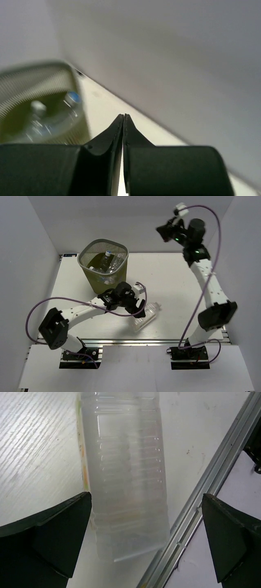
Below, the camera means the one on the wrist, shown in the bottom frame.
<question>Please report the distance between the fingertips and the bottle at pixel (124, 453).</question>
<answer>54 mm</answer>
